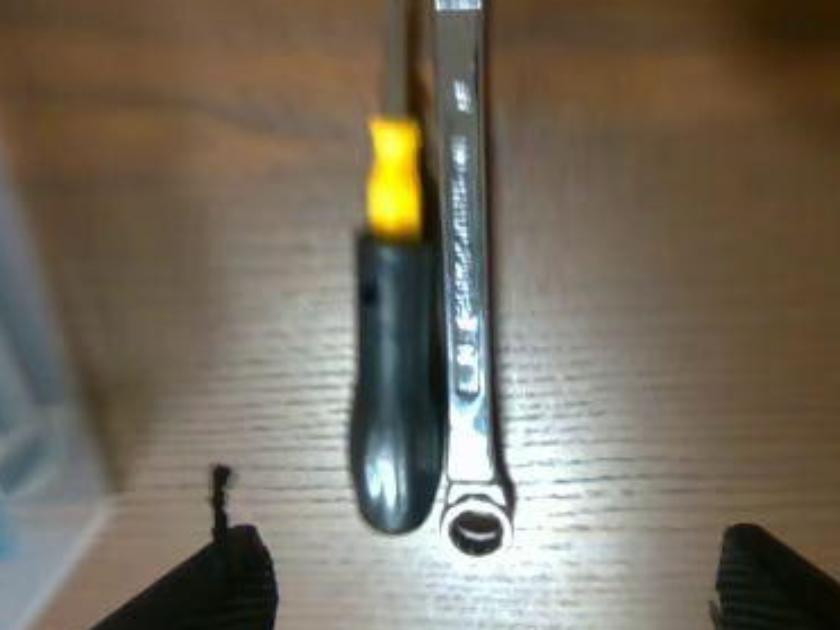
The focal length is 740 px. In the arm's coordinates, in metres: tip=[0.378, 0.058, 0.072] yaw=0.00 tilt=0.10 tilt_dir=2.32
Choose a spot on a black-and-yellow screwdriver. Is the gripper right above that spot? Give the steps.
Black-and-yellow screwdriver: pixel (386, 343)
Where the gripper would land: (517, 342)
Offset right in the image ≈ -0.028 m
Offset up in the image ≈ 0.005 m
Image right, in the arm's axes = (cos(yaw), sin(yaw)) = (cos(0.00), sin(0.00)) = (1.000, 0.000)
Image up, in the arm's axes = (-sin(yaw), cos(yaw)) = (0.000, 1.000)
Move = offset right × image right + offset up × image up = -0.028 × (1.000, 0.000) + 0.005 × (0.000, 1.000) = (-0.028, 0.005) m
Goal = tip + move = (0.378, 0.058) + (-0.028, 0.005) = (0.350, 0.063) m
Length of the move = √((-0.028)² + 0.005²) = 0.028 m
Lined up (within 0.02 m)? 0.028 ≥ 0.02, so no
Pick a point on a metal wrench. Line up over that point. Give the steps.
Metal wrench: pixel (460, 252)
Where the gripper would land: (517, 342)
Offset right in the image ≈ -0.013 m
Offset up in the image ≈ 0.023 m
Image right, in the arm's axes = (cos(yaw), sin(yaw)) = (cos(0.00), sin(0.00)) = (1.000, 0.000)
Image up, in the arm's axes = (-sin(yaw), cos(yaw)) = (0.000, 1.000)
Move = offset right × image right + offset up × image up = -0.013 × (1.000, 0.000) + 0.023 × (0.000, 1.000) = (-0.013, 0.023) m
Goal = tip + move = (0.378, 0.058) + (-0.013, 0.023) = (0.365, 0.081) m
Length of the move = √((-0.013)² + 0.023²) = 0.026 m
Lined up to begin with (within 0.02 m)? 0.026 ≥ 0.02, so no
